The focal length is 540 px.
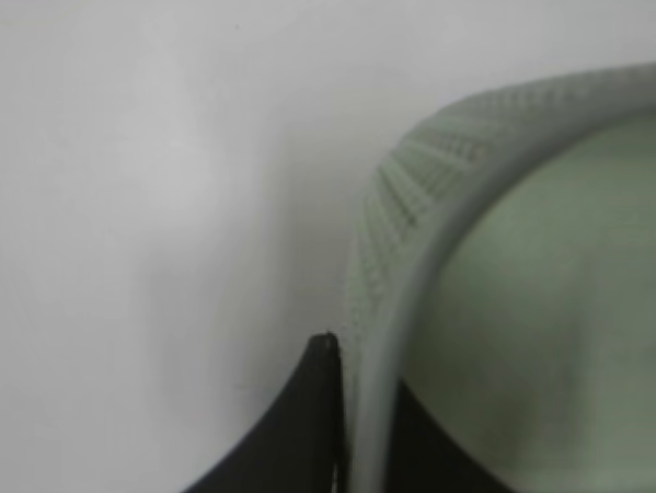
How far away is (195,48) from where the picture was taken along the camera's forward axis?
0.656ft

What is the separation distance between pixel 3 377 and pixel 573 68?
10.06 inches

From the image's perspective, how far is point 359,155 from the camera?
0.21 metres

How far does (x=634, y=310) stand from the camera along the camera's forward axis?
0.608ft

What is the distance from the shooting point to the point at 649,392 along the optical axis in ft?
0.61

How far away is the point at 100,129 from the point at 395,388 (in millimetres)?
161

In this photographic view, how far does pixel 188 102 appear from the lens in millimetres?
203

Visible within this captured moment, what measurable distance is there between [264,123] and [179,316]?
84 millimetres

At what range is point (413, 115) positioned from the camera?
0.686 ft

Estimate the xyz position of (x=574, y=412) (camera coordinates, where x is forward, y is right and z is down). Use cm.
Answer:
(18.7, 8.5, 5.7)

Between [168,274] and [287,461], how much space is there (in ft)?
0.51

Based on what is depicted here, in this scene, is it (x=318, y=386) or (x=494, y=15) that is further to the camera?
(x=494, y=15)

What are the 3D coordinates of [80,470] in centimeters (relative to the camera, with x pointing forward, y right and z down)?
(22.8, -10.2, 9.3)

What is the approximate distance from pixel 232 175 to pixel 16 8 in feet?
0.31

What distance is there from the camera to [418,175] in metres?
0.19

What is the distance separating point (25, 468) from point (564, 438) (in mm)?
211

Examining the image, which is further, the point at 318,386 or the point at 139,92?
the point at 139,92

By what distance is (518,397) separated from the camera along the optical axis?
184 millimetres

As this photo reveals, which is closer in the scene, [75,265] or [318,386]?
[318,386]

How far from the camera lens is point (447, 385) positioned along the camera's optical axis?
0.18 meters

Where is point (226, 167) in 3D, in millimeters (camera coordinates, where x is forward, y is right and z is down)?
(209, -39, -31)
